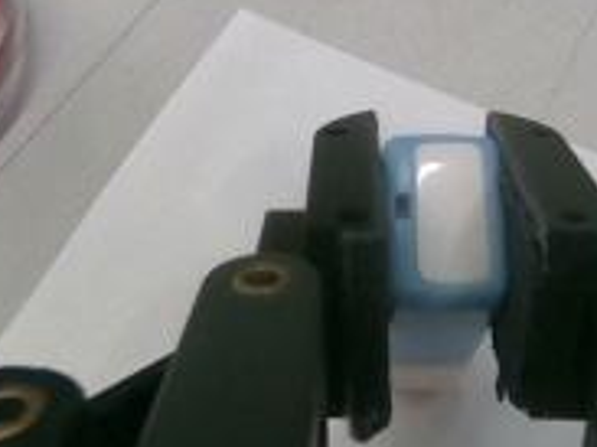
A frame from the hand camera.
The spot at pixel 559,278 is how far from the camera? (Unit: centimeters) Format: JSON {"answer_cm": 7.9}
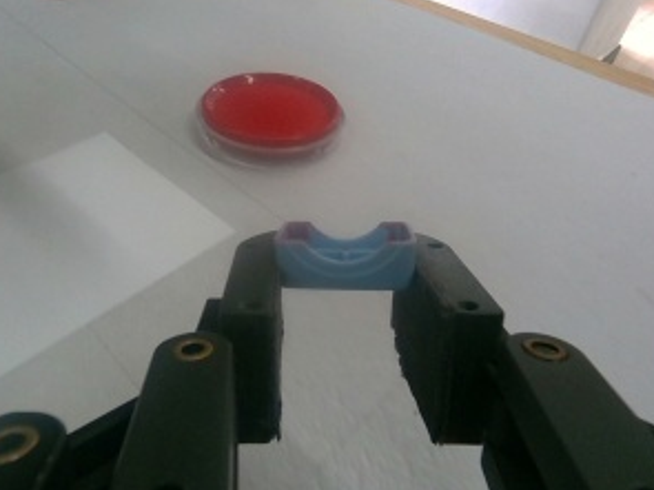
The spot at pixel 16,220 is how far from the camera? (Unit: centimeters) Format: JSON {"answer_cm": 19.5}
